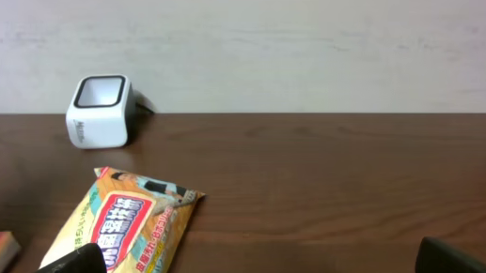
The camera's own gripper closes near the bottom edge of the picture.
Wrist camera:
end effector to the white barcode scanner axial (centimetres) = 37.4
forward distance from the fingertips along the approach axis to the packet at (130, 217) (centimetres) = 15.3
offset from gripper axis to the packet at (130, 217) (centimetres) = left 11.3, down 8.9
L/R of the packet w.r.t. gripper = left
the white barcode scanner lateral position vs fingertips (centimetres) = left 23.7
